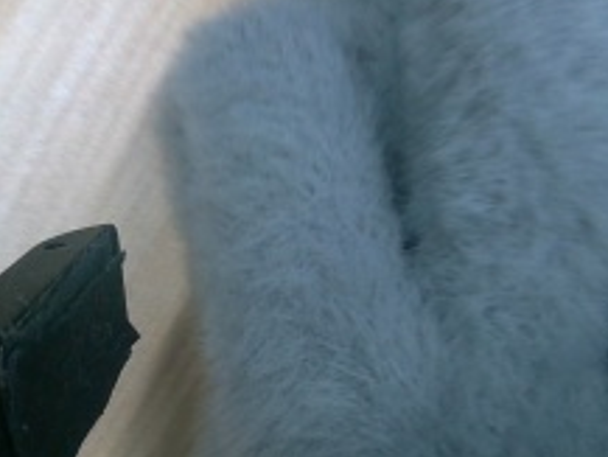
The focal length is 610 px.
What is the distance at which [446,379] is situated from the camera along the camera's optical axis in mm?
88

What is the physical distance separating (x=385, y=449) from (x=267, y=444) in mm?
16

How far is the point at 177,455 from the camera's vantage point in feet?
0.371

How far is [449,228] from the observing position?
0.096 meters

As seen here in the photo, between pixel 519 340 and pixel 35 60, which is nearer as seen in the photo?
pixel 519 340

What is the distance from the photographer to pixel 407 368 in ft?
0.285

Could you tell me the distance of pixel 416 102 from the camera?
0.103 m

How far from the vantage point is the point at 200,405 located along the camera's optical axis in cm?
11.6

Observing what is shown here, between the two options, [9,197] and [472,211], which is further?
[9,197]

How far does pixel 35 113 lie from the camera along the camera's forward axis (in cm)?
12.6

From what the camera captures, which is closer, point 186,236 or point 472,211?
point 472,211

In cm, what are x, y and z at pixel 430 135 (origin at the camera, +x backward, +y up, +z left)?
(-10.1, 1.5, -2.1)

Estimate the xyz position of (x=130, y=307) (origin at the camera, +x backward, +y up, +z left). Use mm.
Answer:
(-118, -15, 33)

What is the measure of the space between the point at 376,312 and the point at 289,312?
0.013 metres

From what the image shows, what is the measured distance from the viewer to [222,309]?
3.61 inches

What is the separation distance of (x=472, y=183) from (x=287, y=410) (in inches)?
1.80

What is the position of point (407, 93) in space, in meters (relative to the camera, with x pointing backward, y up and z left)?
(-0.104, 0.022, -0.018)

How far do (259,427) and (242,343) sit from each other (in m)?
0.012

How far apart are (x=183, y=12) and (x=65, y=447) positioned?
0.307ft

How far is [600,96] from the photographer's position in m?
0.101
